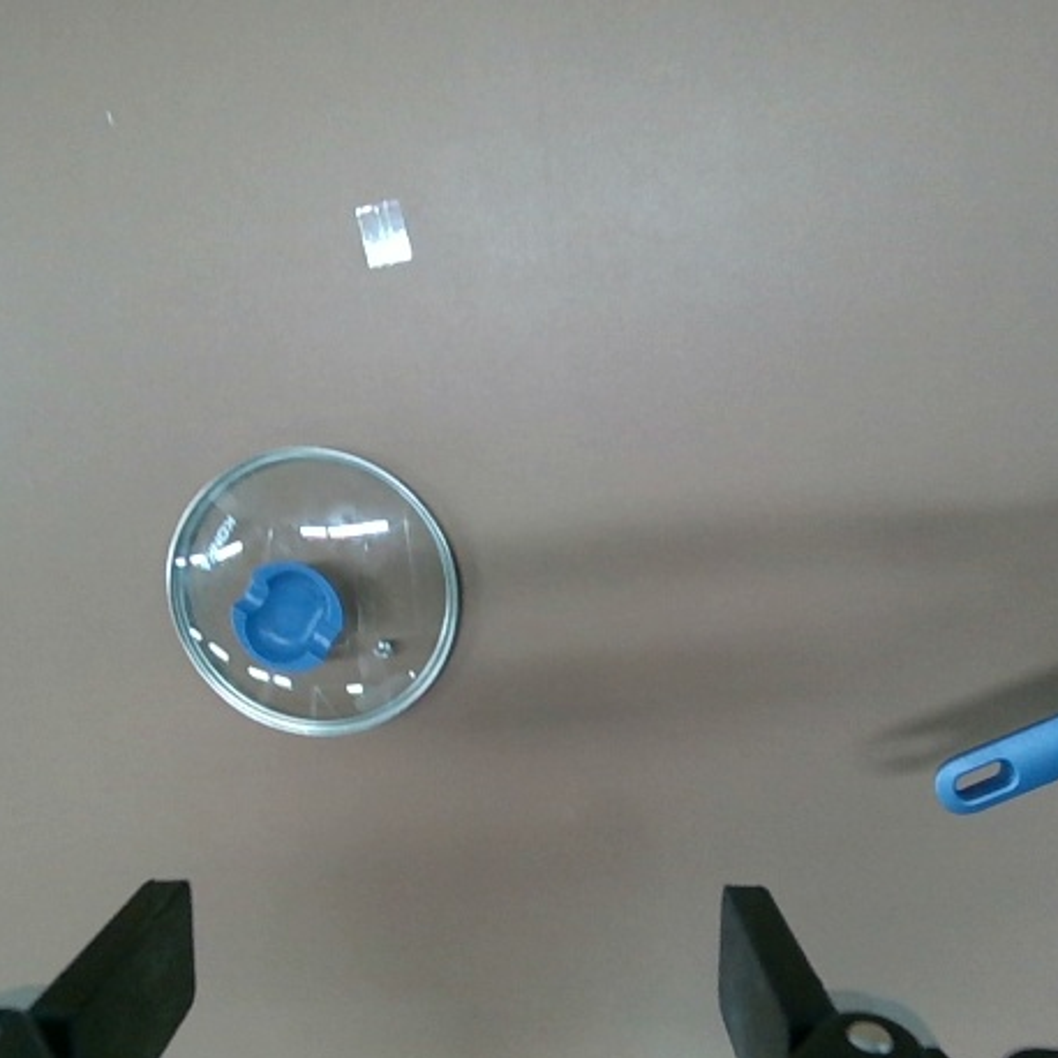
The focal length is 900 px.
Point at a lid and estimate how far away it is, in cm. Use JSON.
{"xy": [310, 620], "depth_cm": 47.8}
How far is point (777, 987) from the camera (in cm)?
11.7
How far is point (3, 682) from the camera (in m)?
0.552
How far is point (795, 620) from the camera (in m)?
0.506
